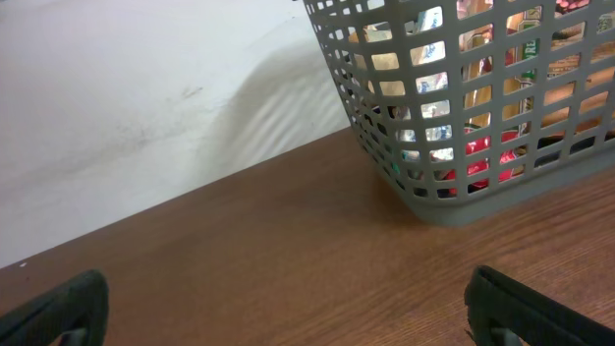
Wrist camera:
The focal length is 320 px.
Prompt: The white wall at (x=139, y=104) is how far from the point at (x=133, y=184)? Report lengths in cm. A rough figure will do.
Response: I get 15 cm.

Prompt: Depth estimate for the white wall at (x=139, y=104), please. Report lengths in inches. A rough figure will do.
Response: I'd say 21 in.

